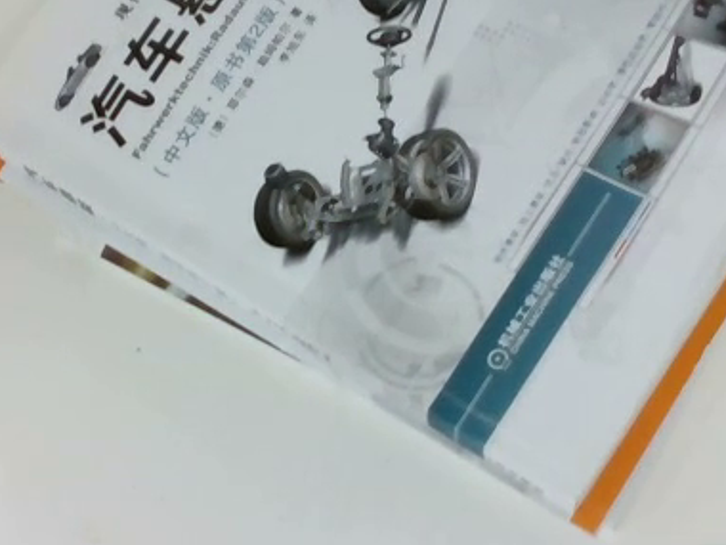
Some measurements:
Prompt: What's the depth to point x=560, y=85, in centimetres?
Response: Approximately 38.4 centimetres.

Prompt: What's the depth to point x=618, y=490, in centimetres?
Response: Approximately 35.6 centimetres.

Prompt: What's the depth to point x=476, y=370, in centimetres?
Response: Approximately 36.2 centimetres.

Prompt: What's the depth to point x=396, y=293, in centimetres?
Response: Approximately 37.5 centimetres.

